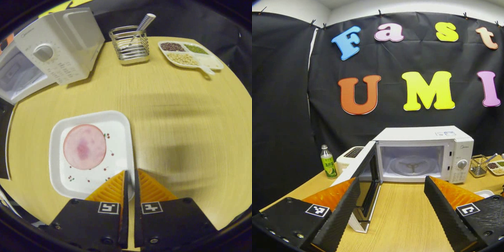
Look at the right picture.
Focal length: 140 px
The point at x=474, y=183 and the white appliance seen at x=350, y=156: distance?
About 55.4 cm apart.
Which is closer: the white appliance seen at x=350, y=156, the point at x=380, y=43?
Should be the white appliance seen at x=350, y=156.
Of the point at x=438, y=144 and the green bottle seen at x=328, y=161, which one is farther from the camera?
Probably the green bottle seen at x=328, y=161.
